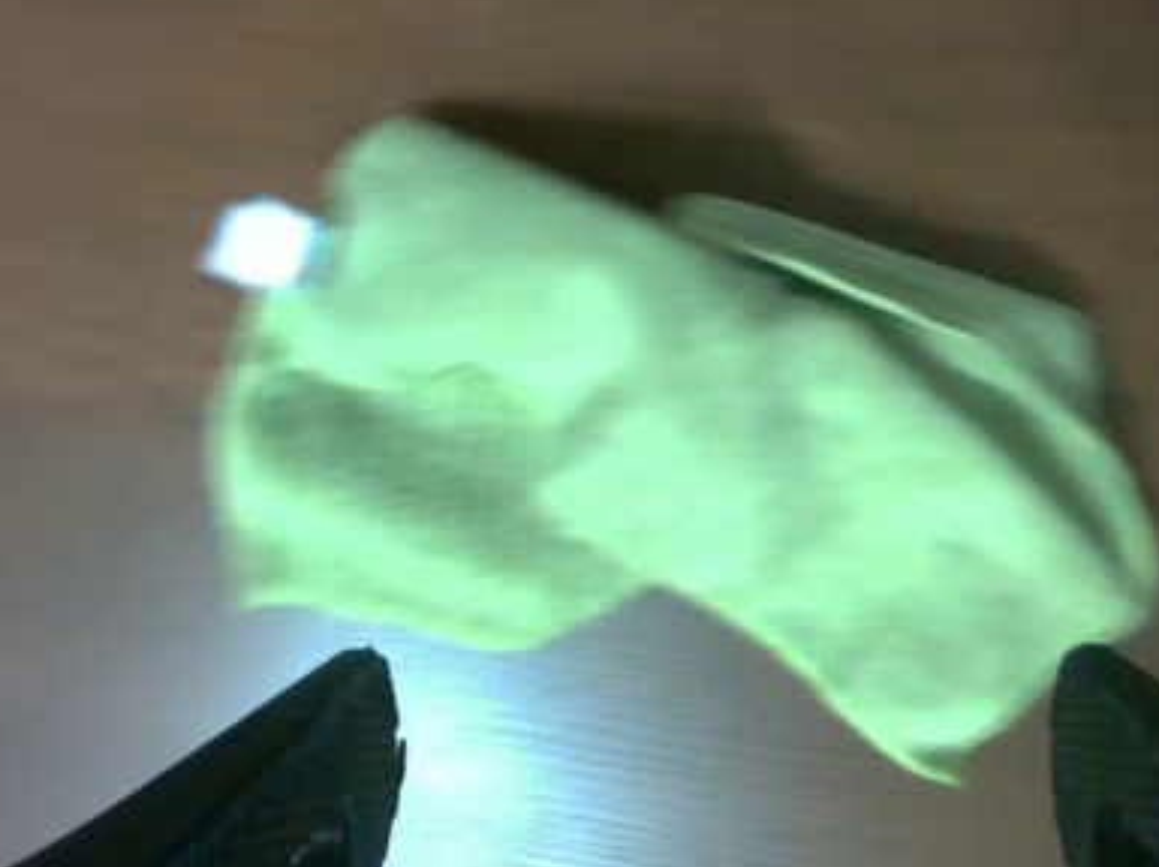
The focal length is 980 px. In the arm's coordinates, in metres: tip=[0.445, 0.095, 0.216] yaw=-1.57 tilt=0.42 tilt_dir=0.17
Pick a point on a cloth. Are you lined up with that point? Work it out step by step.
Cloth: pixel (663, 468)
Going straight down, the gripper lands at: (761, 476)
Offset right in the picture ~ -0.030 m
Offset up in the picture ~ 0.002 m
Picture right, in the arm's axes = (cos(yaw), sin(yaw)) = (cos(-1.57), sin(-1.57)) = (0.001, -1.000)
Picture up, in the arm's axes = (-sin(yaw), cos(yaw)) = (1.000, 0.001)
Move = offset right * picture right + offset up * picture up = -0.030 * (0.001, -1.000) + 0.002 * (1.000, 0.001) = (0.002, 0.030) m
Goal = tip + move = (0.445, 0.095) + (0.002, 0.030) = (0.447, 0.125) m
Distance to move = sqrt(0.002**2 + 0.030**2) = 0.030 m
Lined up (within 0.02 m)? 0.030 >= 0.02, so no
